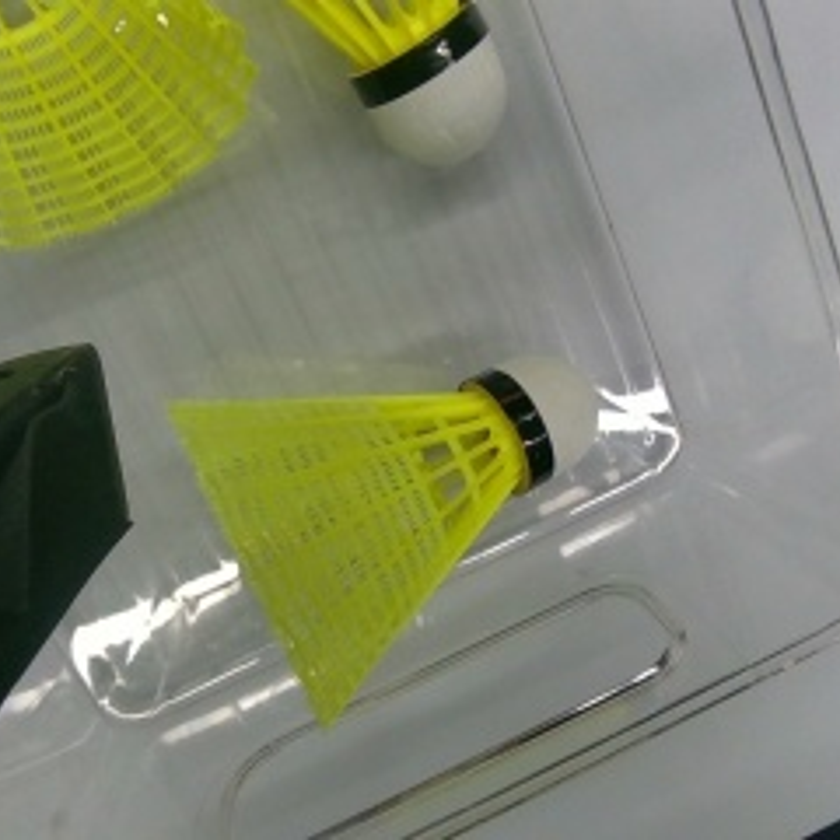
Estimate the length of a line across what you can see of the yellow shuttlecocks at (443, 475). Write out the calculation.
Physical span: about 7.4 cm
Edge pixels: (241, 566), (592, 409)
Span in the image = sqrt((592 - 241)^2 + (566 - 409)^2) = 385 px
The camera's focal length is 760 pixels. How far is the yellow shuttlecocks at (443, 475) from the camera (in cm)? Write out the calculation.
Distance from the camera = focal length * physical span / span in the image = 760 * 7.4 / 385 = 14.6 cm
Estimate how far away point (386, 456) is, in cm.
13.6
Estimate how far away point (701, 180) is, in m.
0.175
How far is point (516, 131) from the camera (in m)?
0.165
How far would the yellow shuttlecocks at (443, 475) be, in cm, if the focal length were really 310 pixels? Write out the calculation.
Distance from the camera = focal length * physical span / span in the image = 310 * 7.4 / 385 = 6.0 cm
